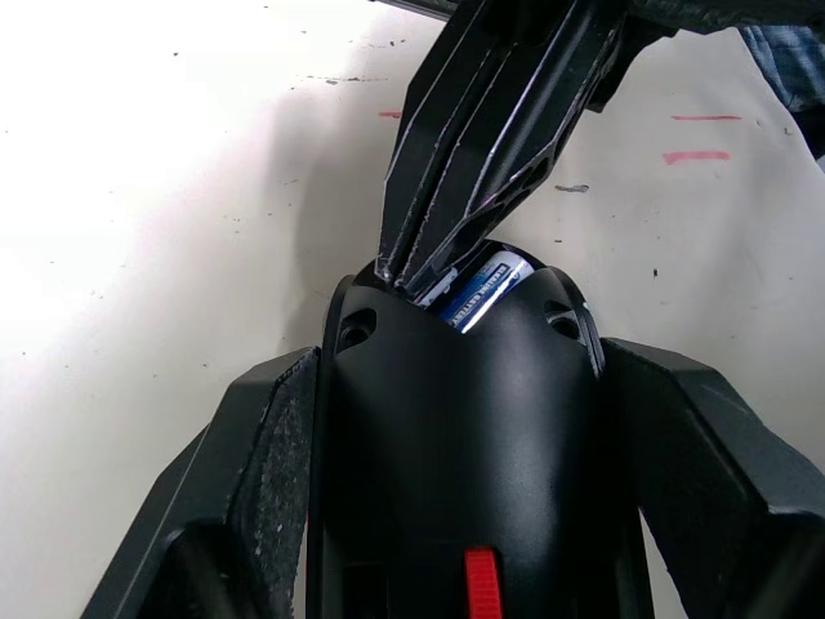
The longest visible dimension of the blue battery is 1.9 centimetres.
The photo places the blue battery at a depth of 9.7 centimetres.
